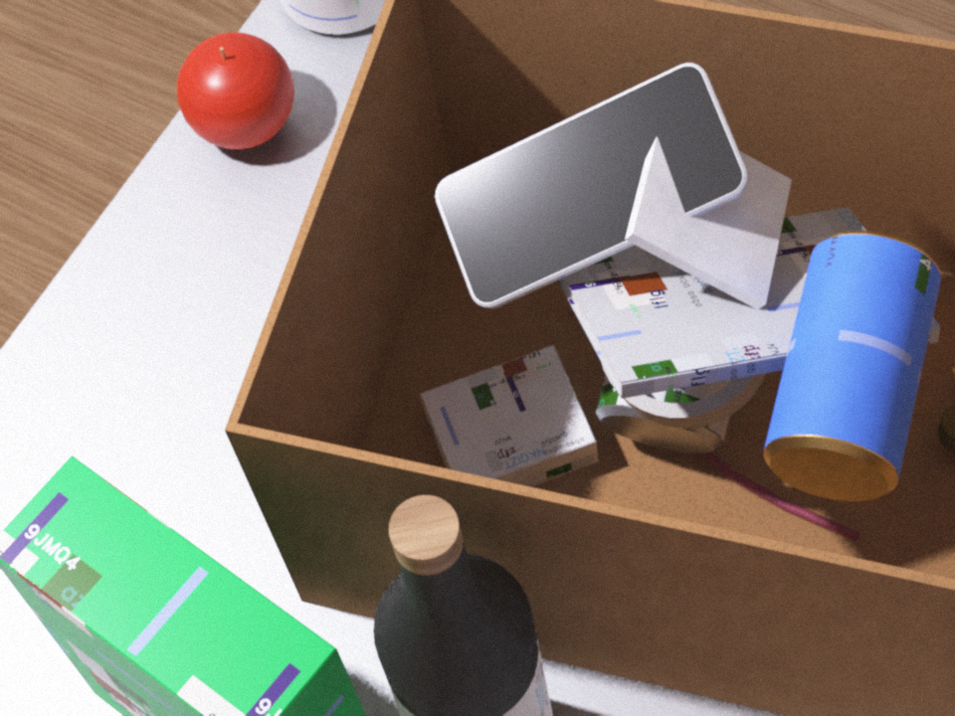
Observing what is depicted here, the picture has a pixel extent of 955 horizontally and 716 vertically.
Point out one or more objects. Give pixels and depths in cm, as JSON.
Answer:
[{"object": "phone", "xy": [586, 185], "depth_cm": 111.0}, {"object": "tile", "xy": [716, 235], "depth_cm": 109.4}]

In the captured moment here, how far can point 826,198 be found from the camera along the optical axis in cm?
124.0

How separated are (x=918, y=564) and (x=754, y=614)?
0.185m

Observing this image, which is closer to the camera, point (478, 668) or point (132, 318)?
point (478, 668)

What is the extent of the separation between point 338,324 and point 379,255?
0.226ft

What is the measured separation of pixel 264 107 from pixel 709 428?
361 millimetres

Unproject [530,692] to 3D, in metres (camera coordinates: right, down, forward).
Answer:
(0.026, 0.162, 1.025)

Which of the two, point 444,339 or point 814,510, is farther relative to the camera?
point 444,339

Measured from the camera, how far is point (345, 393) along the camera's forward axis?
1199 mm

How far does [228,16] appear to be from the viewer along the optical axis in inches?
101.44

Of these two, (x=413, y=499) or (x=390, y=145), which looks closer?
(x=413, y=499)

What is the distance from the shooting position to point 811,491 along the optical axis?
1.050m

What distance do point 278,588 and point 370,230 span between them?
0.215 m

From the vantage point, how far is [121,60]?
256.0 cm

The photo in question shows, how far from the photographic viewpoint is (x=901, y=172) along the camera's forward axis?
119.6cm

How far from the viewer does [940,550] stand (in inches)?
46.79

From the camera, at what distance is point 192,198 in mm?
1357

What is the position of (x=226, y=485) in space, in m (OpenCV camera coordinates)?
(-0.149, 0.076, 1.255)
